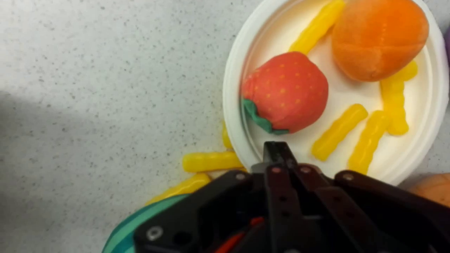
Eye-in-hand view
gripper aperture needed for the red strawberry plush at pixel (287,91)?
51mm.
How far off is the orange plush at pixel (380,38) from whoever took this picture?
152mm.
